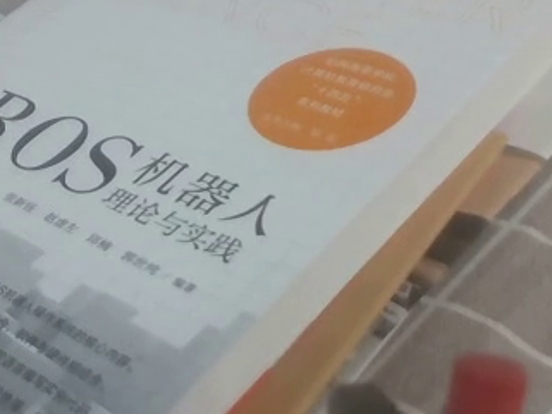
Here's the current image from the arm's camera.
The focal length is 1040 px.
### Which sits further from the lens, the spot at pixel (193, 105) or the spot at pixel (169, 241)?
The spot at pixel (193, 105).

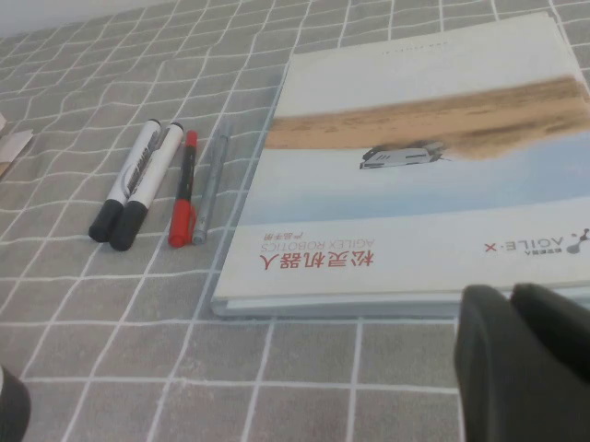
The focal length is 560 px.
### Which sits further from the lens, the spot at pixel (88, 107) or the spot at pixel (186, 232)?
The spot at pixel (88, 107).

